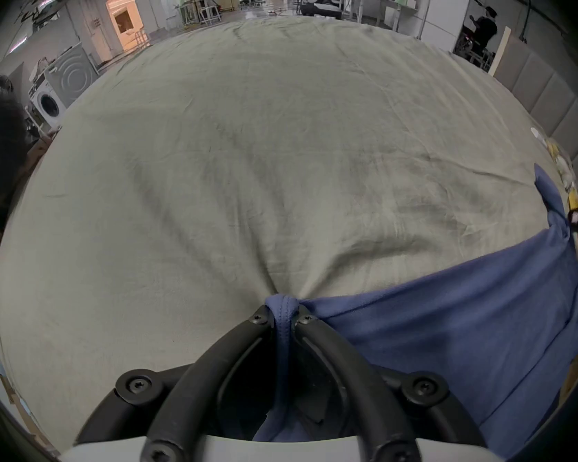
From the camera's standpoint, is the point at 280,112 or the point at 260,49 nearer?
the point at 280,112

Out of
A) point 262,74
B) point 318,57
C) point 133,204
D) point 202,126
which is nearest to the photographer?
point 133,204

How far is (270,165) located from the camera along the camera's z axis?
0.131m

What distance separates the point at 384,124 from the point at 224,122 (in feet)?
0.484

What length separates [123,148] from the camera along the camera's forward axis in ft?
0.484

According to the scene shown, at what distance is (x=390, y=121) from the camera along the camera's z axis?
0.154 m

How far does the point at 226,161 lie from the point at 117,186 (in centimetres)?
10.9

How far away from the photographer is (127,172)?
0.134 m

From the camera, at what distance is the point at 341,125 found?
0.148 metres

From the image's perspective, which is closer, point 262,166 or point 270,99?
point 262,166

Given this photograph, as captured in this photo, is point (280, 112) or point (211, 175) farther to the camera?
point (280, 112)

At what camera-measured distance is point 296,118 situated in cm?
15.1

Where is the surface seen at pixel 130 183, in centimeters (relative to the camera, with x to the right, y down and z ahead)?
(-13.6, -3.9, 12.9)

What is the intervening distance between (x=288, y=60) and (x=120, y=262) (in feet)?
1.022

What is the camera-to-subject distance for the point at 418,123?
157mm

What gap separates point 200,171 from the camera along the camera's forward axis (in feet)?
0.427

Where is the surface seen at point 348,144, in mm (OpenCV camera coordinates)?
(47, -67, 140)

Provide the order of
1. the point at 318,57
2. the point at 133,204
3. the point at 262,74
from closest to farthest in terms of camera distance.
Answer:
the point at 133,204 < the point at 262,74 < the point at 318,57

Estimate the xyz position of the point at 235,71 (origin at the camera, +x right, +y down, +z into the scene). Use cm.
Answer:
(-6.9, -21.1, 19.6)

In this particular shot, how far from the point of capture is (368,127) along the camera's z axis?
14.9cm

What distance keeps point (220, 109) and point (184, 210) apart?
111 millimetres

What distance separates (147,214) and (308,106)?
16.5cm

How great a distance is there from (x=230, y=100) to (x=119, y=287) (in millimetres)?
195
